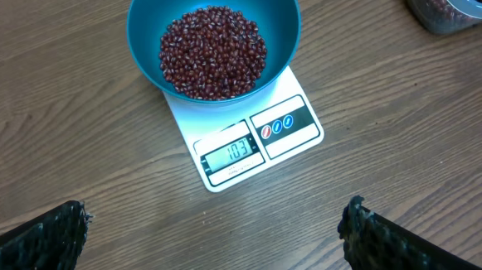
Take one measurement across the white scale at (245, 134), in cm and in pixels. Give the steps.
Physical size: about 15.3 cm
Edge pixels: (187, 145), (303, 91)
Size in the image = sqrt((303 - 187)^2 + (145 - 91)^2) = 128 px
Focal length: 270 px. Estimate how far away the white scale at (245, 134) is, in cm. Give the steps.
Depth = focal length * physical size / size in the image = 270 * 15.3 / 128 = 32.3 cm
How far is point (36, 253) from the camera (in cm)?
7.2
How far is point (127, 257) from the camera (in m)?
0.304
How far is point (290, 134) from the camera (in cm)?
31.5
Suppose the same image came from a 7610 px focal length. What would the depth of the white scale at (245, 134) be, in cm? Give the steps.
Depth = focal length * physical size / size in the image = 7610 * 15.3 / 128 = 909.6 cm
